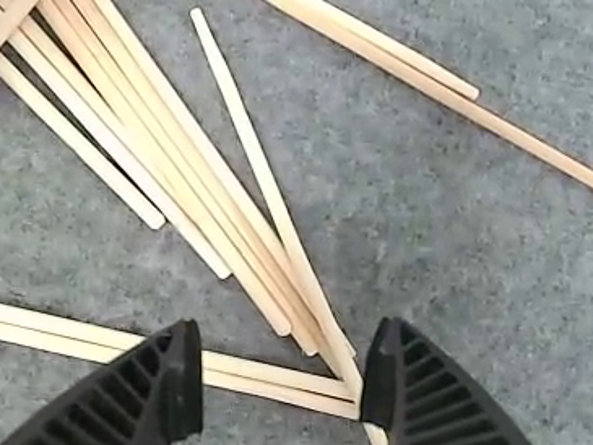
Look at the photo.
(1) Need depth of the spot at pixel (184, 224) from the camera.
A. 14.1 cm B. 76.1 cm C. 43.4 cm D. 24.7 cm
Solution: D.
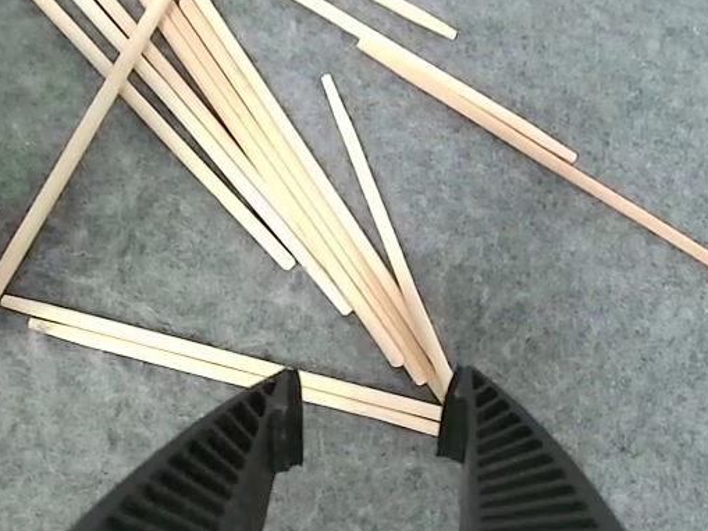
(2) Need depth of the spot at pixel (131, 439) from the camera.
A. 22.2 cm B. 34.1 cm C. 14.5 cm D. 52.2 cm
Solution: A.
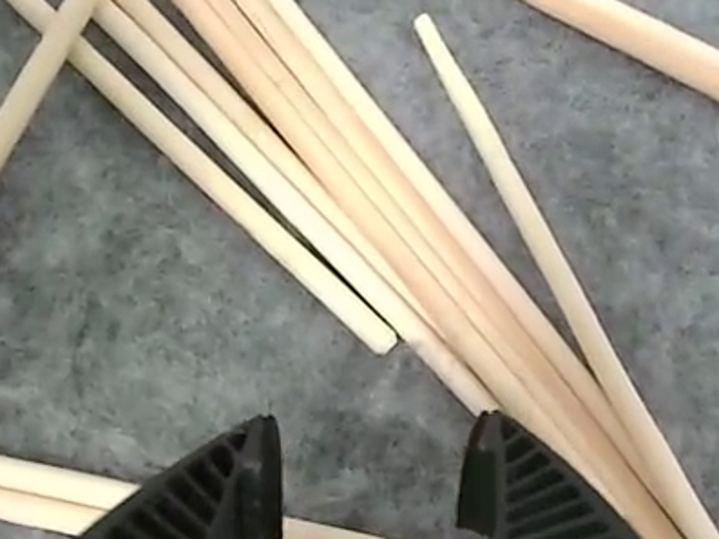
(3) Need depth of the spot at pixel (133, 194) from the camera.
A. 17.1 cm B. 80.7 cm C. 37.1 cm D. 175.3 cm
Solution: A.
